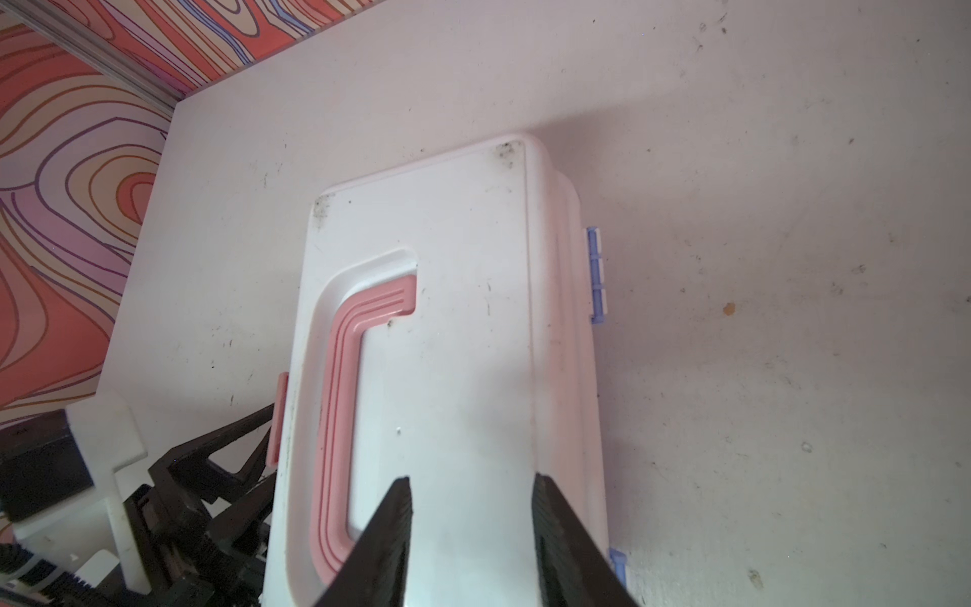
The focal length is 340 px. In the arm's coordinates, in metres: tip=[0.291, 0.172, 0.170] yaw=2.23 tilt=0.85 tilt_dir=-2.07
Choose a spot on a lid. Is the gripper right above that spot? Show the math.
Lid: pixel (461, 342)
Spot straight below the gripper: (498, 478)
Gap right in the picture ≈ -0.014 m
Gap up in the picture ≈ 0.047 m
Picture right, in the arm's axes = (cos(yaw), sin(yaw)) = (cos(2.23), sin(2.23)) = (-0.612, 0.790)
Picture up, in the arm's axes = (-sin(yaw), cos(yaw)) = (-0.790, -0.612)
Move = gap right · picture right + gap up · picture up = -0.014 · (-0.612, 0.790) + 0.047 · (-0.790, -0.612) = (-0.029, -0.040) m
New position = tip + move = (0.291, 0.172) + (-0.029, -0.040) = (0.262, 0.132) m
Distance to move = √((-0.029)² + (-0.040)²) = 0.049 m
Lined up (within 0.02 m)? 0.049 ≥ 0.02, so no
